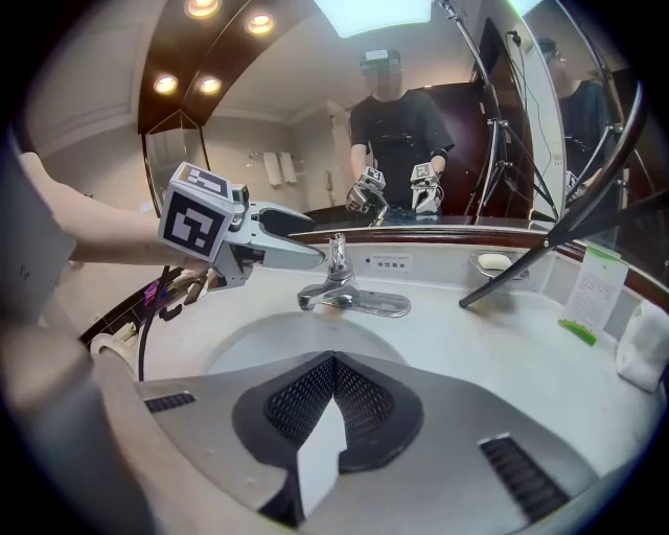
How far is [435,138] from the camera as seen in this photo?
59.3cm

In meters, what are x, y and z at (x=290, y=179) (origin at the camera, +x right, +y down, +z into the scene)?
(-0.522, -1.038, 1.623)

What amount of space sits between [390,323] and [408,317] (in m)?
0.036

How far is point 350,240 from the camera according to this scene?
37.5 centimetres

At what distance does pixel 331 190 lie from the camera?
1.782 metres

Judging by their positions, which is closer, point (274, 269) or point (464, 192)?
point (274, 269)

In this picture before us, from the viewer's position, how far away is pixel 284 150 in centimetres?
154.1

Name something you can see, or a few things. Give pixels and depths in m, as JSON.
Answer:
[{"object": "lever", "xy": [335, 254], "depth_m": 0.279}]

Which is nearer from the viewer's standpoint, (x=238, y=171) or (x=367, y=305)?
(x=367, y=305)

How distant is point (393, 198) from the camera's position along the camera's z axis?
849 millimetres

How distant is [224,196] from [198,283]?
71.5 centimetres

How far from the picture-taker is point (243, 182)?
1.245 metres

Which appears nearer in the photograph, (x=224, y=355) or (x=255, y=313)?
(x=224, y=355)

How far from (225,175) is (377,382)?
170.0 centimetres

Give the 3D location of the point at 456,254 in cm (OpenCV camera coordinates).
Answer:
(23.7, -3.1, 26.6)

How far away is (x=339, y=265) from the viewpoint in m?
0.290

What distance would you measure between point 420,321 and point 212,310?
22.76 inches

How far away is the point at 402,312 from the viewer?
276 millimetres
